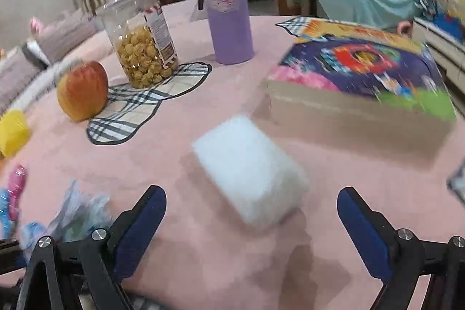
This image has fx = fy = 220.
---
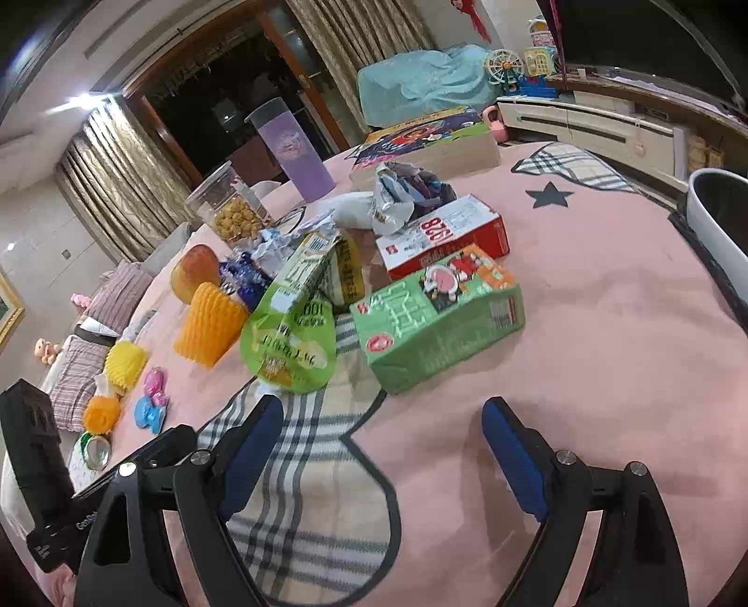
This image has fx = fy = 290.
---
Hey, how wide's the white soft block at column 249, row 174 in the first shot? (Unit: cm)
4.8 cm

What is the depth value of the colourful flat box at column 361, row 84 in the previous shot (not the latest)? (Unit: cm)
17.3 cm

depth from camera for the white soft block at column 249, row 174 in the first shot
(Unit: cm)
13.2 cm

